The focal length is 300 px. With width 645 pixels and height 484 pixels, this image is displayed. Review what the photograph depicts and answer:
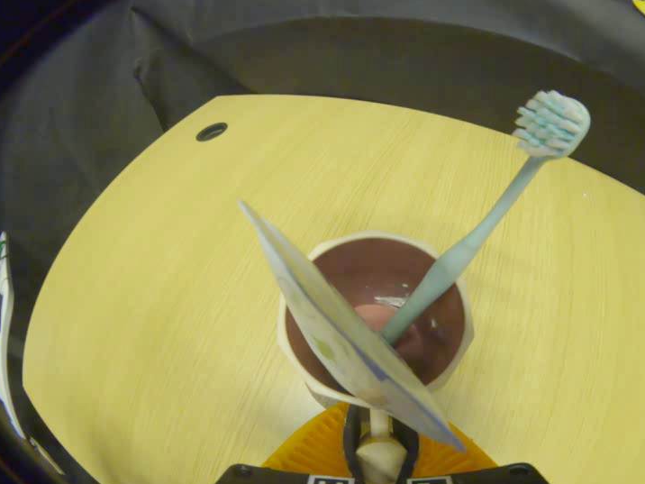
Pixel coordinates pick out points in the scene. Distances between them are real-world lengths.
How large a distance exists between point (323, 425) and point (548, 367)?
0.240 m

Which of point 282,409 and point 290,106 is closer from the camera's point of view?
point 282,409

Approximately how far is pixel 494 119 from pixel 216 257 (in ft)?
1.440

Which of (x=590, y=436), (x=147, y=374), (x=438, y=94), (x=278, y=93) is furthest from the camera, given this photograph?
(x=278, y=93)

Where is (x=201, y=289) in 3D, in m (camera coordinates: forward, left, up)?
(0.316, 0.140, -0.055)

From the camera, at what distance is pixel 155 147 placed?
56.3 centimetres

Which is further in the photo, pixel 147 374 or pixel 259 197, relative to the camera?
pixel 259 197

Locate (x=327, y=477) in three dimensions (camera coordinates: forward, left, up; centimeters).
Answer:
(5.8, 0.3, -7.3)

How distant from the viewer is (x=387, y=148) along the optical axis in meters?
0.412

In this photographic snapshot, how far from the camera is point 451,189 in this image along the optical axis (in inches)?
13.62

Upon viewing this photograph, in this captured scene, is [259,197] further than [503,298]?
Yes

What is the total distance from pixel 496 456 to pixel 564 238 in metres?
0.296

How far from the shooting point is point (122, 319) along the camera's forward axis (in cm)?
31.5

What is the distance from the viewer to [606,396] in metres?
0.155

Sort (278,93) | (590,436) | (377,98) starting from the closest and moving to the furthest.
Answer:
(590,436)
(377,98)
(278,93)

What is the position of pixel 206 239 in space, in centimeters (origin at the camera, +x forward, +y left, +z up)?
(35.9, 14.7, 1.0)

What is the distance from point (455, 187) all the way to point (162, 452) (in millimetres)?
505

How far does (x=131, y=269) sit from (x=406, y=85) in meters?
0.494

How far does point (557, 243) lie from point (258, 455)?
16.55 inches

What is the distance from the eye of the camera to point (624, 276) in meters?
0.227

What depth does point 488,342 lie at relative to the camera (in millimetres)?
227

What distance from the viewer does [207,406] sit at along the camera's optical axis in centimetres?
23.7

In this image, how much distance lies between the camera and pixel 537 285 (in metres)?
0.252
